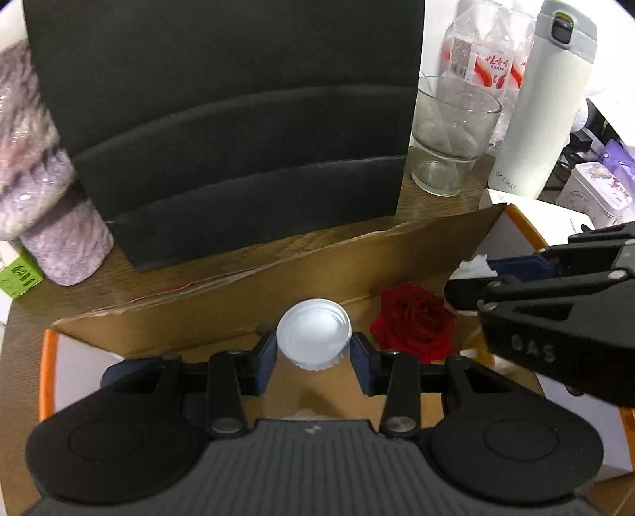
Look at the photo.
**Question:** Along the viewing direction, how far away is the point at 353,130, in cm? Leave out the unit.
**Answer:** 19.8

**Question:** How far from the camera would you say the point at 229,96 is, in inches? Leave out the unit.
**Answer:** 6.3

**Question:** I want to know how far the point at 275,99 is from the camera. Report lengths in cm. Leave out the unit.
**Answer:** 16.8

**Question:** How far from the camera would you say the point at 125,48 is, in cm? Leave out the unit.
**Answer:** 11.0

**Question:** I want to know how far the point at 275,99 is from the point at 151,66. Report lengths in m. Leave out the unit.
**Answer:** 0.084

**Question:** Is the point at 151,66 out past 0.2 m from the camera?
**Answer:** nope

